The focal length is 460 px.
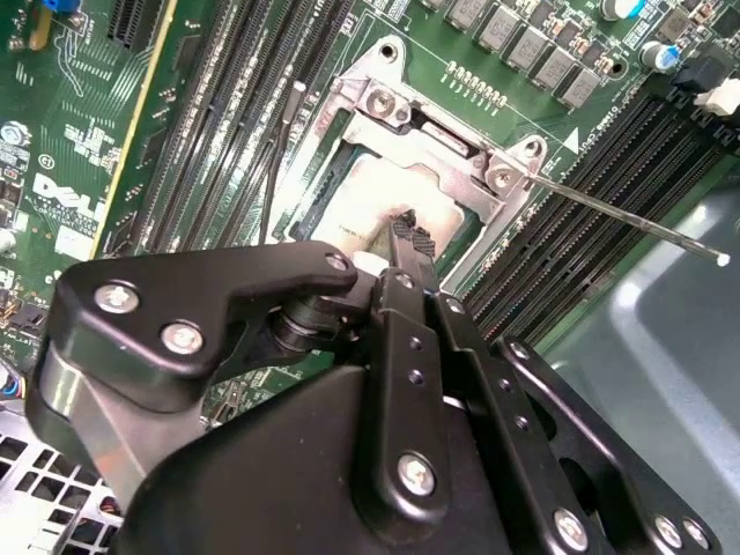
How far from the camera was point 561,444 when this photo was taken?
10.4cm

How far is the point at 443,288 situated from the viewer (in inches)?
6.89

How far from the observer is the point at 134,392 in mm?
66

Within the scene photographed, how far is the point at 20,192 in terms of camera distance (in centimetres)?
15.9

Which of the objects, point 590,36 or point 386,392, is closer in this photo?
point 386,392

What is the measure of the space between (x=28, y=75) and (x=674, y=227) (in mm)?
223

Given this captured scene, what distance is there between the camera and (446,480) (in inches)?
2.56

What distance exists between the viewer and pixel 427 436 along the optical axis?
71mm

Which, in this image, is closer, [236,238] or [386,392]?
[386,392]

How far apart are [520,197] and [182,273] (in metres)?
0.116

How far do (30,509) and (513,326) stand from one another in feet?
0.791

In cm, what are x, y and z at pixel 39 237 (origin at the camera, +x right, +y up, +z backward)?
(-12.2, 1.4, -16.9)

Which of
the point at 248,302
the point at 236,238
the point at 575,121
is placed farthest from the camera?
the point at 236,238

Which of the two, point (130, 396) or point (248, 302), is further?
point (248, 302)

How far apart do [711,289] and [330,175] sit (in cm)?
13.1

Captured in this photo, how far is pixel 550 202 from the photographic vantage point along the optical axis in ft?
0.517

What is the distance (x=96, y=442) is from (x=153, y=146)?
9.9 centimetres

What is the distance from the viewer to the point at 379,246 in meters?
0.160

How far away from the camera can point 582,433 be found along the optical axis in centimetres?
10.1

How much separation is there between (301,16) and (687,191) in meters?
0.137

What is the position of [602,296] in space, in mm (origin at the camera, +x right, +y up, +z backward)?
(92, -8, -179)

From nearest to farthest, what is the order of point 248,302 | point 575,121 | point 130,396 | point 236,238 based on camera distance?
point 130,396, point 248,302, point 575,121, point 236,238

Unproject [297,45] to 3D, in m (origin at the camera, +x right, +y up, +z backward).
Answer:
(-0.021, 0.068, -0.134)
